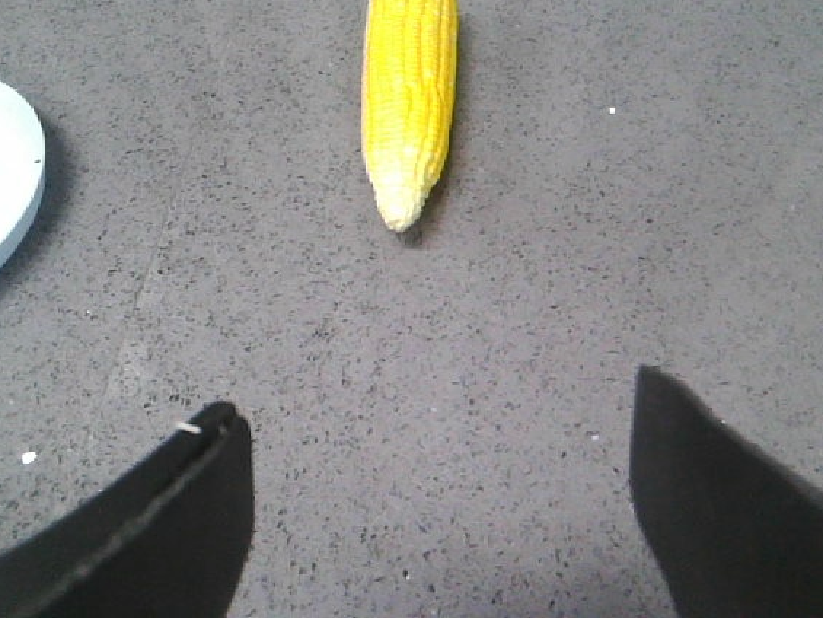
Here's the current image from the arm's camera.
Sideways distance, fingertips to the plate at (8, 140)? [metres] Answer in a sentence.
Answer: The lateral offset of the plate at (8, 140) from the gripper fingertips is 0.223 m left.
Give the straight-line distance between the corn at (412, 21) and the tool tip. [metres] Answer in a sentence.
Answer: The Euclidean distance from the gripper fingertips to the corn at (412, 21) is 0.301 m.
How much approach distance remains between the fingertips and the plate at (8, 140)? [metres] Answer in a sentence.
Answer: In the pointing direction, the distance still to close between the jaws and the plate at (8, 140) is 0.268 m.
